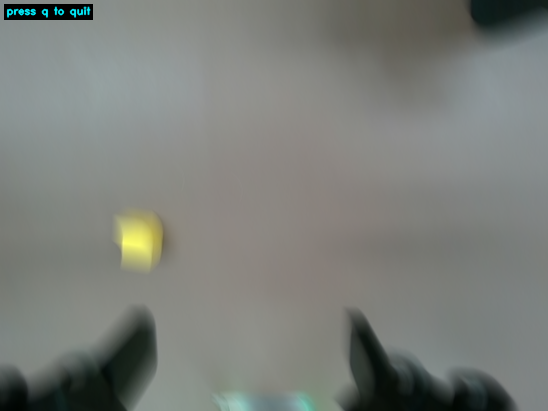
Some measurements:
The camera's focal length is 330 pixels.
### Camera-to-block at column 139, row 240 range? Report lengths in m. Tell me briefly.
0.530m.

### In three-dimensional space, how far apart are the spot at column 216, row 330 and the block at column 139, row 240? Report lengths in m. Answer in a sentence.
That's roughly 0.235m.

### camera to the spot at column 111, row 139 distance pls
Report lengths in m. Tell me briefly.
Looks like 0.541m.

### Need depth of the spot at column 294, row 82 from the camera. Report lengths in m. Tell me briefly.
Approximately 0.518m.

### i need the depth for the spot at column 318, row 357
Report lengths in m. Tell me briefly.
0.646m or so.

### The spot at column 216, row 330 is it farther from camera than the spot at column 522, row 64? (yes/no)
yes

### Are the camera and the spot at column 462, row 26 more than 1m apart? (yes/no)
no

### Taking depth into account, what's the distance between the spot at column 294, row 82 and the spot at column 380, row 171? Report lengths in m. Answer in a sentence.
It's about 0.203m.

